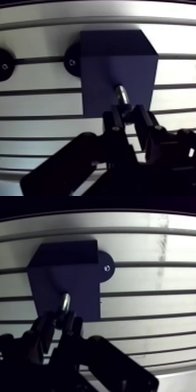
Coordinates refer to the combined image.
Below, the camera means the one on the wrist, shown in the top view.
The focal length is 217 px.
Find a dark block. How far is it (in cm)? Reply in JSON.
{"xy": [116, 58], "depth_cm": 19.5}
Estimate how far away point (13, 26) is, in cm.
24.7
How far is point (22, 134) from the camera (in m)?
0.352
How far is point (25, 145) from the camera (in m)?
0.370
